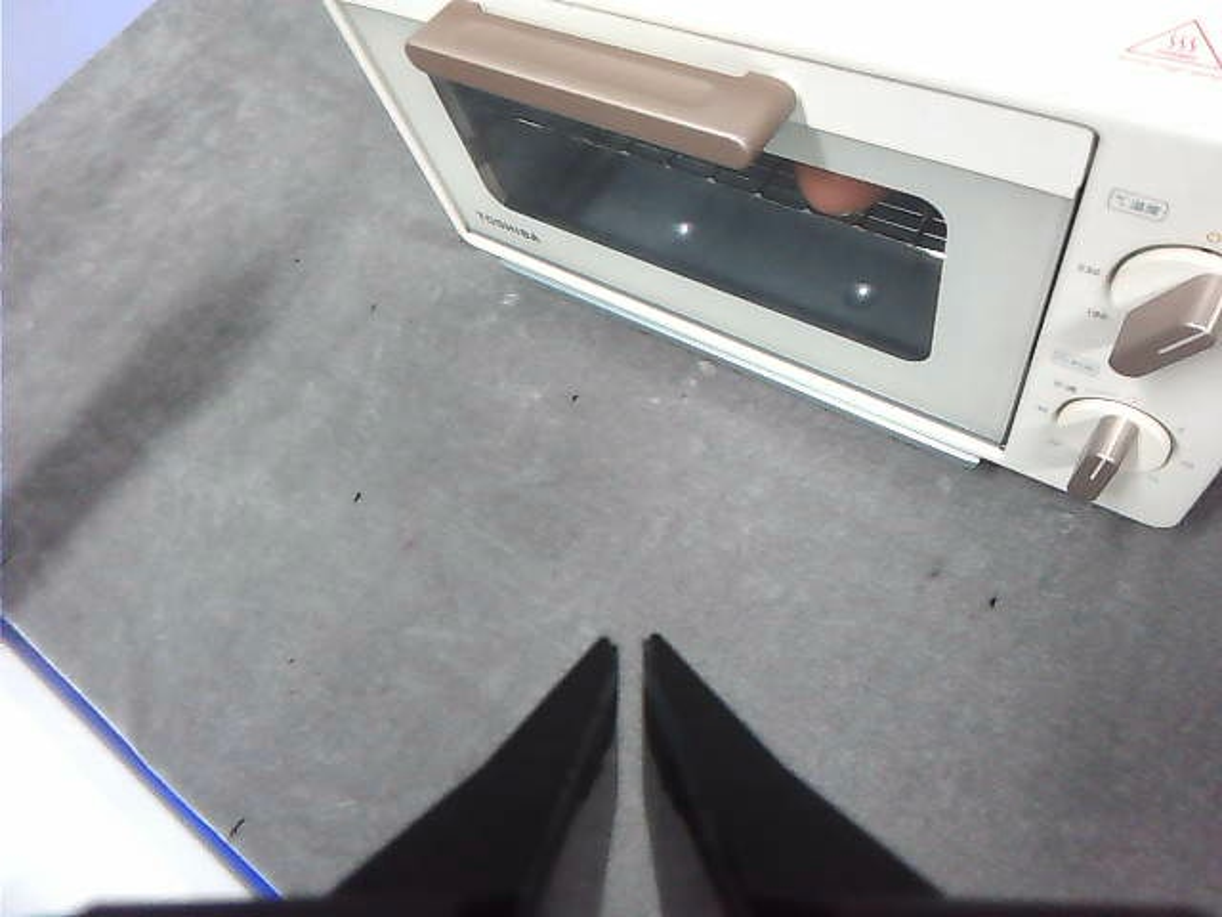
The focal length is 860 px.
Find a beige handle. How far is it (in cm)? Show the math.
Position in the image: (602, 79)
Opposite edges: (588, 122), (608, 45)
Size in the image = √((608 - 588)² + (122 - 45)²) = 80 px
Actual size ≈ 2.5 cm
Distance = focal length × actual size / size in the image = 860 × 2.5 / 80 = 26.9 cm
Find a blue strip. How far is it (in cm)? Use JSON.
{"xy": [134, 765], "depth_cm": 40.2}
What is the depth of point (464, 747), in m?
0.371
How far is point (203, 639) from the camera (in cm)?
42.6
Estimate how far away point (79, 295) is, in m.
0.571
